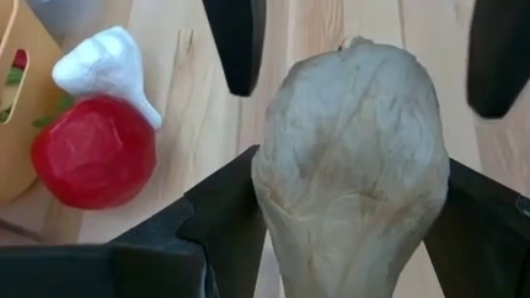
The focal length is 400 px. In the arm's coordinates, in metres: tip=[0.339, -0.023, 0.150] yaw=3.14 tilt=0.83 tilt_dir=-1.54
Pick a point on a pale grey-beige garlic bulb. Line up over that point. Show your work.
Pale grey-beige garlic bulb: at (349, 160)
Spot straight below the gripper: (339, 165)
Offset right in the picture ≈ 0.000 m
Offset up in the picture ≈ -0.011 m
Picture right, in the arm's axes = (cos(yaw), sin(yaw)) = (cos(3.14), sin(3.14)) = (-1.000, 0.002)
Picture up, in the arm's axes = (-sin(yaw), cos(yaw)) = (-0.002, -1.000)
Move = offset right × picture right + offset up × picture up = 0.000 × (-1.000, 0.002) + (-0.011) × (-0.002, -1.000) = (0.000, 0.011) m
Goal = tip + move = (0.339, -0.023) + (0.000, 0.011) = (0.339, -0.012) m
Distance to move = √(0.000² + 0.011²) = 0.011 m
Lined up before moving (within 0.02 m)? 0.011 < 0.02, so yes
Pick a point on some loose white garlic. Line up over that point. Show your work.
Loose white garlic: at (102, 67)
Spot straight below the gripper: (339, 165)
Offset right in the picture ≈ -0.142 m
Offset up in the picture ≈ 0.101 m
Picture right, in the arm's axes = (cos(yaw), sin(yaw)) = (cos(3.14), sin(3.14)) = (-1.000, 0.002)
Picture up, in the arm's axes = (-sin(yaw), cos(yaw)) = (-0.002, -1.000)
Move = offset right × picture right + offset up × picture up = -0.142 × (-1.000, 0.002) + 0.101 × (-0.002, -1.000) = (0.142, -0.101) m
Goal = tip + move = (0.339, -0.023) + (0.142, -0.101) = (0.481, -0.124) m
Distance to move = √(0.142² + (-0.101)²) = 0.174 m
Lined up before moving (within 0.02 m)? 0.174 ≥ 0.02, so no
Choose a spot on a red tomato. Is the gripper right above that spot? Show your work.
Red tomato: at (91, 153)
Spot straight below the gripper: (339, 165)
Offset right in the picture ≈ -0.129 m
Offset up in the picture ≈ 0.040 m
Picture right, in the arm's axes = (cos(yaw), sin(yaw)) = (cos(3.14), sin(3.14)) = (-1.000, 0.002)
Picture up, in the arm's axes = (-sin(yaw), cos(yaw)) = (-0.002, -1.000)
Move = offset right × picture right + offset up × picture up = -0.129 × (-1.000, 0.002) + 0.040 × (-0.002, -1.000) = (0.129, -0.040) m
Goal = tip + move = (0.339, -0.023) + (0.129, -0.040) = (0.468, -0.063) m
Distance to move = √(0.129² + (-0.040)²) = 0.135 m
Lined up (within 0.02 m)? 0.135 ≥ 0.02, so no
